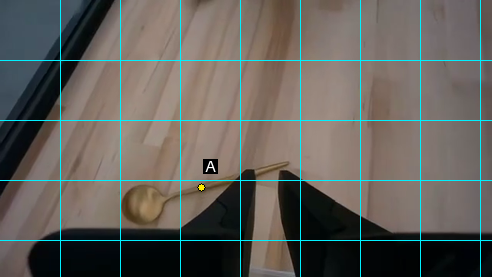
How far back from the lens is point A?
26.7 cm
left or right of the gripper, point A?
left
